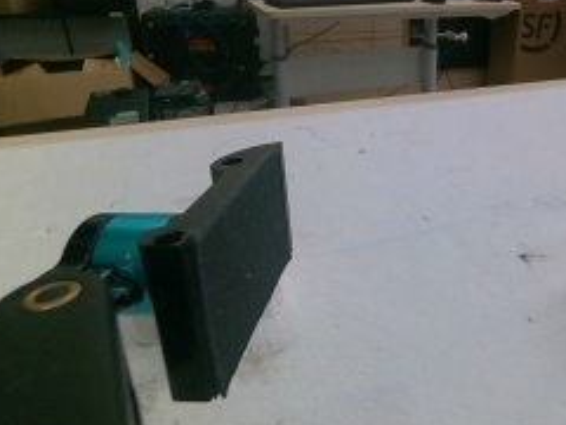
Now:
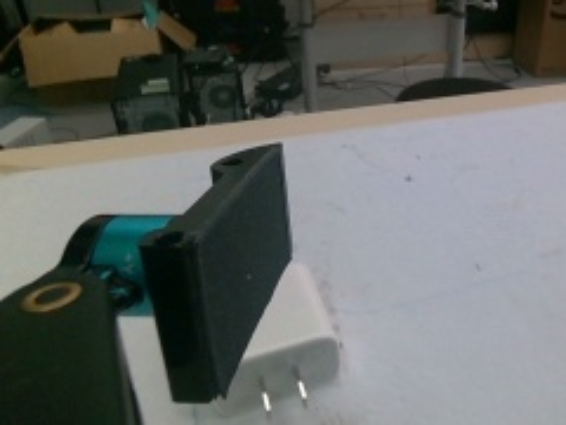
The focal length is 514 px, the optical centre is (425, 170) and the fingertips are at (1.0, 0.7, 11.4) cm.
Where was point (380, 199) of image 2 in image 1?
[331, 167]
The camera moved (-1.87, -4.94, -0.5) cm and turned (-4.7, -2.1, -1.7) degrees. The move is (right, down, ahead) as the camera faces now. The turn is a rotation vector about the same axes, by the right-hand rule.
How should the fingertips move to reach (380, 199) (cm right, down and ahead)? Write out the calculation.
In image 1: (331, 167)
Lens distortion: small
Corrected for the turn = (331, 167) rotated by (4.7, 2.1, 1.7) degrees = (351, 122)
Disparity in y = 122 - 199 = -77 px
Pixels from centre = 122 - 170 = -48 px
Depth = (focal length * move down - pixels from centre * move ahead) / disparity = (514 * (-4.94) - (-48) * (-0.5)) / (-77) = (-2539.16 - 24) / (-77) = -2563.16 / (-77) = 33.3 cm
Right of the camera = (x - centre x) * depth / focal length = (380 - 425) * 33.3 / 514 = -2.9 cm
Down from the camera = (y - centre y) * depth / focal length = (199 - 170) * 33.3 / 514 = 1.9 cm
From the fingertips = (right, down, depth) - fingertips = (-2.9, 1.9, 33.3) - (1.0, 0.7, 11.4) = (-3.9, 1.2, 21.9) cm
Between the fingers? no
